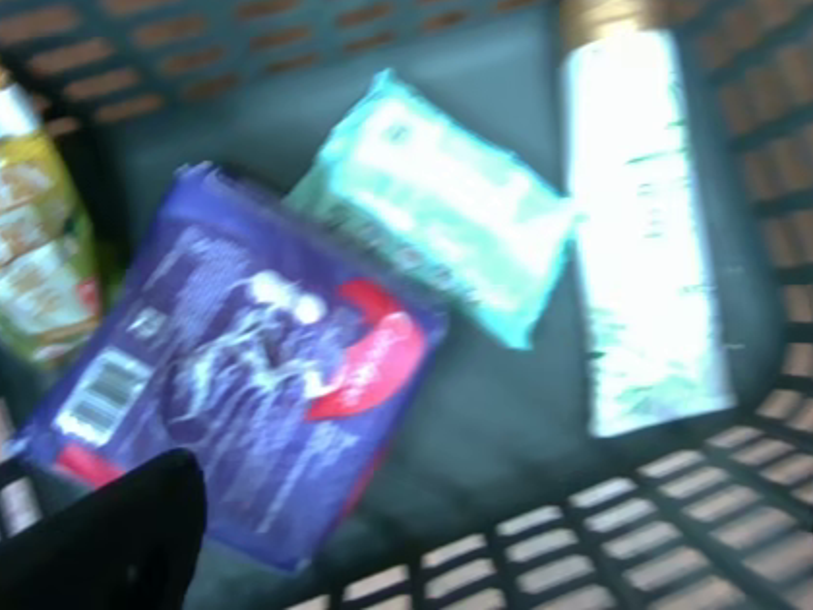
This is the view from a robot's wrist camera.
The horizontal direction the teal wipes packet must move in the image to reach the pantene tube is right.
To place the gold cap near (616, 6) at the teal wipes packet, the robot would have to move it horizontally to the left in the image.
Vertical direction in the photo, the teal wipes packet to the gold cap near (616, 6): up.
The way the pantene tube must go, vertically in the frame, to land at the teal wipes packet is up.
